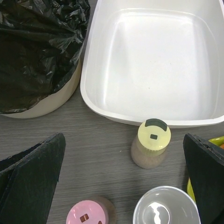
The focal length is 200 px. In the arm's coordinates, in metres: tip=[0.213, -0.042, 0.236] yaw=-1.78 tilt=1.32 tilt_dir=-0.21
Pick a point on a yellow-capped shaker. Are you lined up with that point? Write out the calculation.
Yellow-capped shaker: pixel (150, 148)
Where the gripper would land if lowered vertically: (126, 179)
Offset right in the picture ≈ 0.032 m
Offset up in the picture ≈ 0.026 m
Picture right, in the arm's axes = (cos(yaw), sin(yaw)) = (cos(-1.78), sin(-1.78)) = (-0.208, -0.978)
Picture up, in the arm's axes = (-sin(yaw), cos(yaw)) = (0.978, -0.208)
Move = offset right × picture right + offset up × picture up = 0.032 × (-0.208, -0.978) + 0.026 × (0.978, -0.208) = (0.019, -0.037) m
New position = tip + move = (0.213, -0.042) + (0.019, -0.037) = (0.232, -0.079) m
Distance to move = √(0.019² + (-0.037)²) = 0.042 m
Lined up (within 0.02 m)? 0.042 ≥ 0.02, so no
